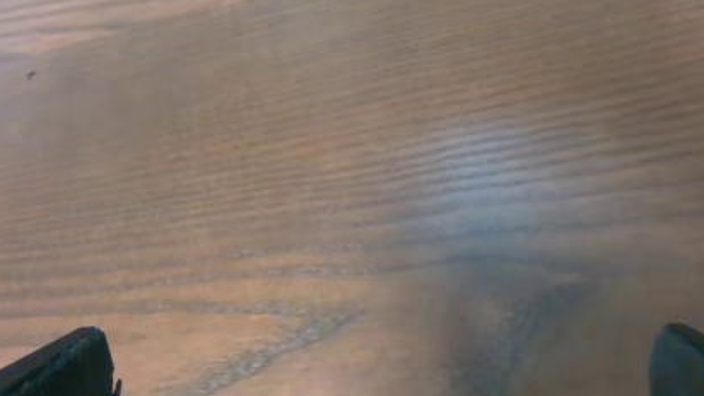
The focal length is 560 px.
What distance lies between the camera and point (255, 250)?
0.223 meters

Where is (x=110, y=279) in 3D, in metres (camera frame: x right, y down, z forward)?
(-0.101, 0.034, 0.237)

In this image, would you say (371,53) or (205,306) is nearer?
(205,306)

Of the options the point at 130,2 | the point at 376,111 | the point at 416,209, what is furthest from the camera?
the point at 130,2

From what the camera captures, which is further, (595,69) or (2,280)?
(2,280)

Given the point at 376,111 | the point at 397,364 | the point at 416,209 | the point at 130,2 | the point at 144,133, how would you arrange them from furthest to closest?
the point at 130,2
the point at 144,133
the point at 376,111
the point at 416,209
the point at 397,364

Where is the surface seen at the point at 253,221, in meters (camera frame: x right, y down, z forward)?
(-0.040, 0.009, 0.230)

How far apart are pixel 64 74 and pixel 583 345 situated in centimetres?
29.4

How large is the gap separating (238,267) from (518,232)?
108 mm

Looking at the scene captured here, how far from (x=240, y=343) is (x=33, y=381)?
0.129 m

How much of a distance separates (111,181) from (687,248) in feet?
0.783

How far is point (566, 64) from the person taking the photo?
0.221 metres

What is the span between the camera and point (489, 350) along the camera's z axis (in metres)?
0.181

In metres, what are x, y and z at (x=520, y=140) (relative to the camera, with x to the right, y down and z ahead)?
(0.065, -0.022, 0.211)

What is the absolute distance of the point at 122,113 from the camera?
11.12 inches

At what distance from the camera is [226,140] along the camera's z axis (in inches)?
10.00

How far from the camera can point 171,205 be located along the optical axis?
24.6 centimetres

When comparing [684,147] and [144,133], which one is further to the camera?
[144,133]

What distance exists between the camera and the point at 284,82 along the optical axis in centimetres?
26.0

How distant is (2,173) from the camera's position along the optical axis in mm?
287

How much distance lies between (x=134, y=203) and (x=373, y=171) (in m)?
0.111

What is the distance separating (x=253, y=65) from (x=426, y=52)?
3.38 inches

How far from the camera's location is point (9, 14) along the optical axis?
14.03 inches
